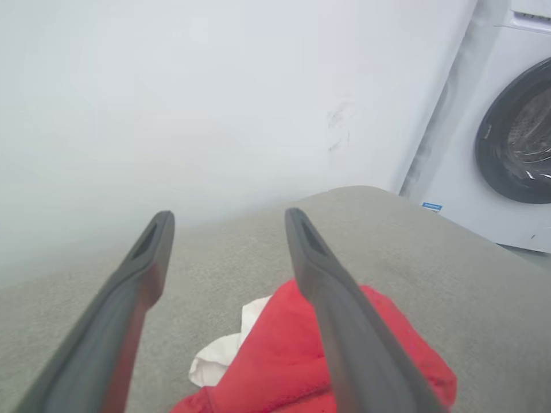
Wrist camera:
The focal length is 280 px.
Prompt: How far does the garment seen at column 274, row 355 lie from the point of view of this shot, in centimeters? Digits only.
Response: 20.4

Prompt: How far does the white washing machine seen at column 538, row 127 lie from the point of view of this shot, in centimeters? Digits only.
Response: 100.2

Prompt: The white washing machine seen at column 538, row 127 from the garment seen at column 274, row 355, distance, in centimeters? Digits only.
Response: 125.5

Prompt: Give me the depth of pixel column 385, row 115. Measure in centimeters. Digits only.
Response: 90.3

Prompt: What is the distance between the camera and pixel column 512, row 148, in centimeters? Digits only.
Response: 103.7

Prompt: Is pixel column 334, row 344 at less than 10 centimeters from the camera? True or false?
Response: true

